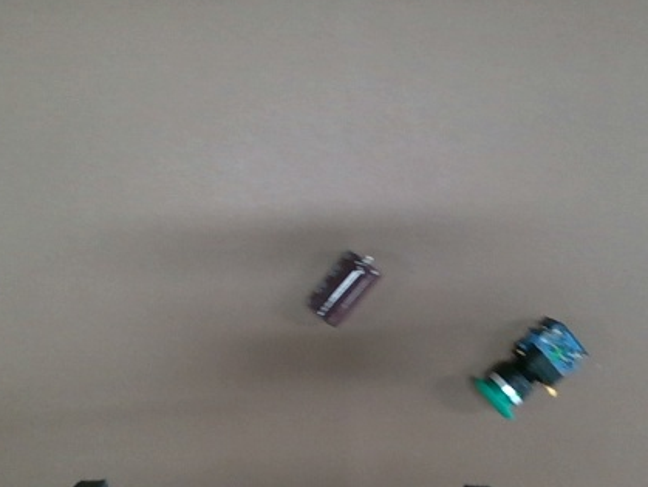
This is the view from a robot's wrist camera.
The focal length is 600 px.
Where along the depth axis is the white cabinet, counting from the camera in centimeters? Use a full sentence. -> I can't spot any white cabinet.
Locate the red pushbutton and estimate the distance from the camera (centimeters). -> I can't answer that: there isn't a red pushbutton in the photo.
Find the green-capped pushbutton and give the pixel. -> column 528, row 370
